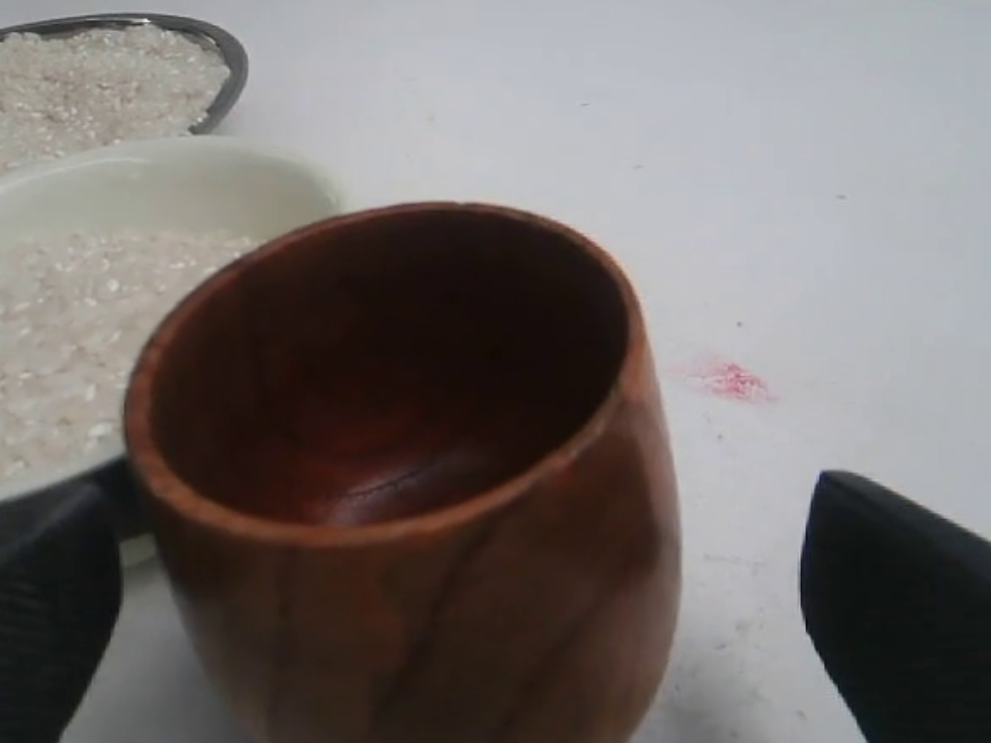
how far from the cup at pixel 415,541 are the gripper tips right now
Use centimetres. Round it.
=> 4 centimetres from the fingertips.
